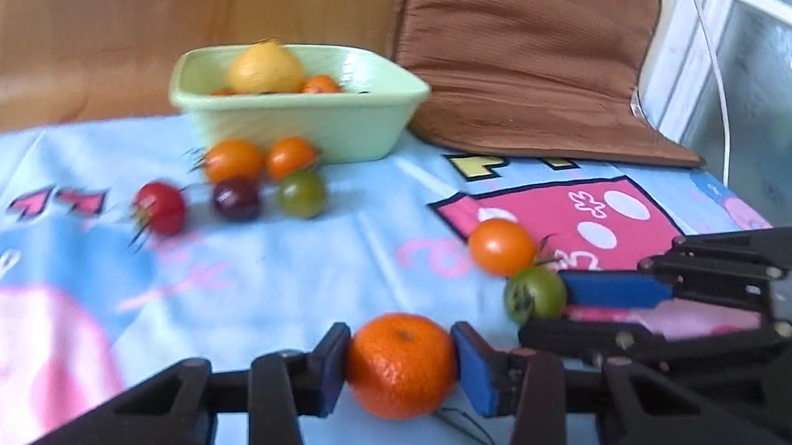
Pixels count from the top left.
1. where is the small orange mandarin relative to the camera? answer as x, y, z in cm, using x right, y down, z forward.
(-0.1, 4.1, 12.9)
